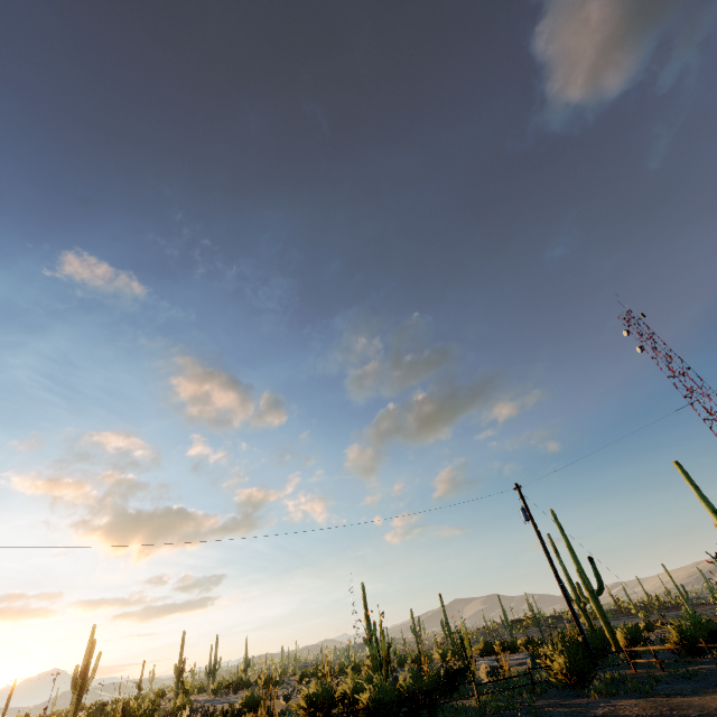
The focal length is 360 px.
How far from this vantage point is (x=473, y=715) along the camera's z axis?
12008 mm

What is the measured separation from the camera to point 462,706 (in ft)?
47.3

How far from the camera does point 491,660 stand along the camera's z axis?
38.9 meters

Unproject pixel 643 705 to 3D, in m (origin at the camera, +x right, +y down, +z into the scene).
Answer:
(8.36, 10.16, 10.51)

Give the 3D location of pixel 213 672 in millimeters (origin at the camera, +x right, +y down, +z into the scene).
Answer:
(-30377, 65797, 75062)

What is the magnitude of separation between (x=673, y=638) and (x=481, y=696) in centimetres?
1034

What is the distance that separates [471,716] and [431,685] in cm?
243

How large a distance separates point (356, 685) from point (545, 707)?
9.80 meters

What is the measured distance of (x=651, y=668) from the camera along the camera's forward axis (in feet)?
55.3

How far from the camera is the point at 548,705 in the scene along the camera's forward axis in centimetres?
1280

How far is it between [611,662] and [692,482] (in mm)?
12143

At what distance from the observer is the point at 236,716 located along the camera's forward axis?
20.2 m

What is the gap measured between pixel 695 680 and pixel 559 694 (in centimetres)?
475

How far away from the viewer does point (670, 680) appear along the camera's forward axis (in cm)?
1353

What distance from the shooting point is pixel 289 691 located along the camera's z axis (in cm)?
3569

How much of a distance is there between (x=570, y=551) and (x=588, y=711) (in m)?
18.1

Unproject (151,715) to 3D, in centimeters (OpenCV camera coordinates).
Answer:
(-1393, 2404, 2416)

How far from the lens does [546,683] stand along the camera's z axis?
16094 millimetres
